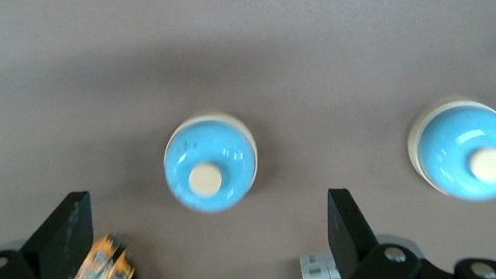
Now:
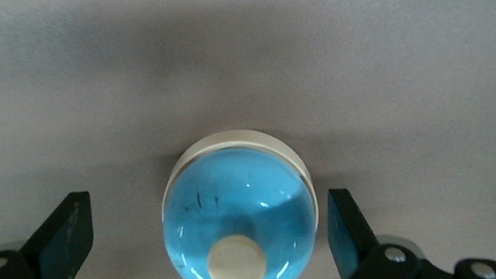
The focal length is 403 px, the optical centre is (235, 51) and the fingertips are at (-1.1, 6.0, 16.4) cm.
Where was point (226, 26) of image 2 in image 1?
[212, 52]
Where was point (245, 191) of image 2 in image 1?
[212, 142]
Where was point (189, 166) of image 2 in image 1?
[181, 130]
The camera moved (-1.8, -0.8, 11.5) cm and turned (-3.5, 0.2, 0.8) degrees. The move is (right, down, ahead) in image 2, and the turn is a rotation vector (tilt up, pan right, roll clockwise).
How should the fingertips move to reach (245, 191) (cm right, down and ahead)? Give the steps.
In image 1: (212, 142)
Lens distortion: small
Corrected for the turn = (212, 142) rotated by (3.5, -0.2, -0.8) degrees = (212, 117)
Disparity in y = 117 - 191 = -74 px
Pixels from centre = 117 - 51 = 66 px
Depth = (focal length * move down - pixels from centre * move ahead) / disparity = (403 * (-0.8) - 66 * 11.5) / (-74) = (-322.4 - 759) / (-74) = -1081.4 / (-74) = 14.6 cm
Right of the camera = (x - centre x) * depth / focal length = (245 - 235) * 14.6 / 403 = 0.4 cm
Down from the camera = (y - centre y) * depth / focal length = (191 - 51) * 14.6 / 403 = 5.1 cm
Offset = (right, down, depth) - fingertips = (0.4, 5.1, 14.6) - (-1.1, 6.0, 16.4) = (1.5, -0.9, -1.8) cm
Between the fingers? maybe
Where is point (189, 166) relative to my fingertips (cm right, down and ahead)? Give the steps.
In image 1: (181, 130)
Lens distortion: small
Corrected for the turn = (181, 130) rotated by (3.5, -0.2, -0.8) degrees = (181, 105)
Disparity in y = 105 - 166 = -61 px
Pixels from centre = 105 - 51 = 54 px
Depth = (focal length * move down - pixels from centre * move ahead) / disparity = (403 * (-0.8) - 54 * 11.5) / (-61) = (-322.4 - 621) / (-61) = -943.4 / (-61) = 15.5 cm
Right of the camera = (x - centre x) * depth / focal length = (189 - 235) * 15.5 / 403 = -1.8 cm
Down from the camera = (y - centre y) * depth / focal length = (166 - 51) * 15.5 / 403 = 4.4 cm
Offset = (right, down, depth) - fingertips = (-1.8, 4.4, 15.5) - (-1.1, 6.0, 16.4) = (-0.7, -1.6, -0.9) cm
Between the fingers? maybe
